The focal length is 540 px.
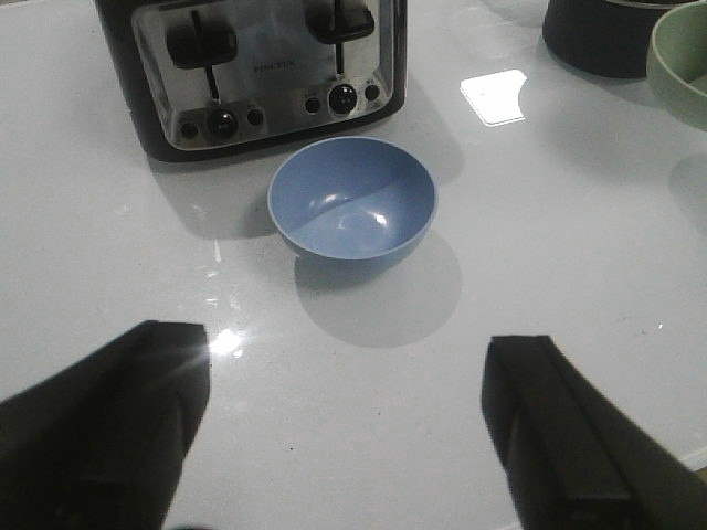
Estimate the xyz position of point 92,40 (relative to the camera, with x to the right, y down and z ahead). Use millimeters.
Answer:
(-328, -251, 685)

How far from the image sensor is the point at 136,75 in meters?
0.444

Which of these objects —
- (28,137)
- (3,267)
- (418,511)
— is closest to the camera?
(418,511)

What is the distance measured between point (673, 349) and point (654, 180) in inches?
7.19

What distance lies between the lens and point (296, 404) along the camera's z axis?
379 millimetres

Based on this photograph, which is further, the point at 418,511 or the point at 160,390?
the point at 418,511

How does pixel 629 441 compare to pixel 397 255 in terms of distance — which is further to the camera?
pixel 397 255

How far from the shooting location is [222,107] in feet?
1.613

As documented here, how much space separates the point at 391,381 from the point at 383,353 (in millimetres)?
22

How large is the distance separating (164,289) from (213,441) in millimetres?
136

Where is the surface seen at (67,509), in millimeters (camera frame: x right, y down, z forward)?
(-37, 35, 71)

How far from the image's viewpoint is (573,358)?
0.396m

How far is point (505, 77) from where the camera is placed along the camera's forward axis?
2.047ft

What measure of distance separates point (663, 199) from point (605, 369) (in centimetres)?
19.5

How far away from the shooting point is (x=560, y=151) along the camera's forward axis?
541 millimetres

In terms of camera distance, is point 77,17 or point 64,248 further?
point 77,17

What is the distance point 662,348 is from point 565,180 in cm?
17.9

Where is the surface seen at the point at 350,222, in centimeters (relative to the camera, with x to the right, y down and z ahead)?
(-0.3, -1.6, 48.5)

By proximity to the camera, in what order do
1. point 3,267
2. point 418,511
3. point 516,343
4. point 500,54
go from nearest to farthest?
point 516,343 → point 418,511 → point 3,267 → point 500,54

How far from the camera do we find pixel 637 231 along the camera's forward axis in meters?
0.472

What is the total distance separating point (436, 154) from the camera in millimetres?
543

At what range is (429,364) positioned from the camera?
396mm

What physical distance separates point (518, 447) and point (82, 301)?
1.391ft
